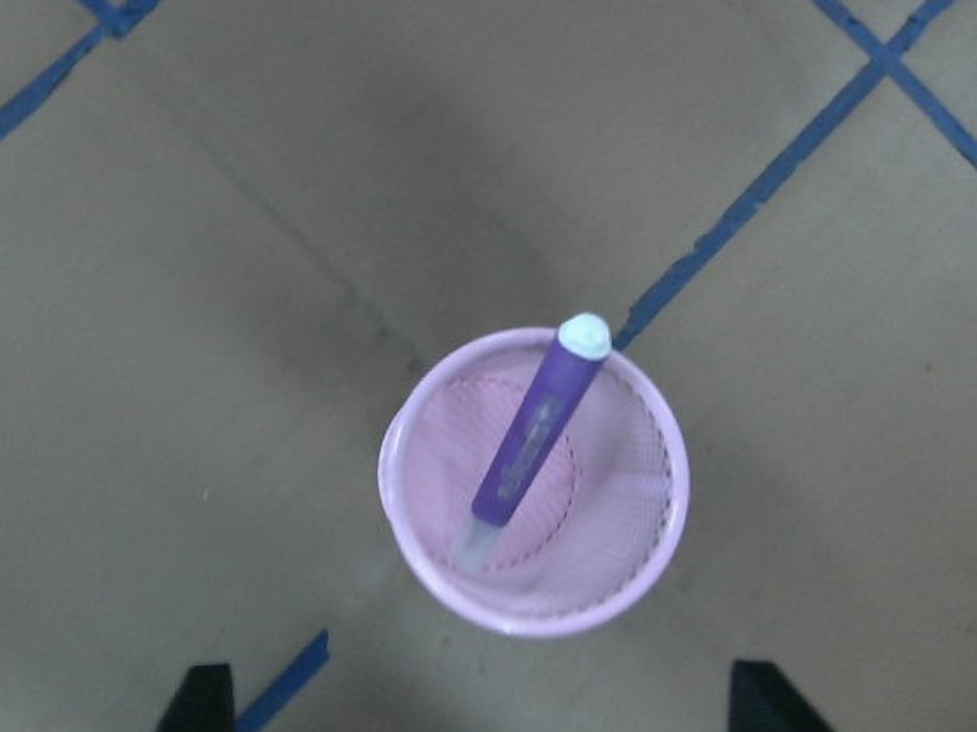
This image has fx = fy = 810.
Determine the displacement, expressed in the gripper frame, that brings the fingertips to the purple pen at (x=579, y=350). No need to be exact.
right: 3 cm, then up: 6 cm, then forward: 7 cm
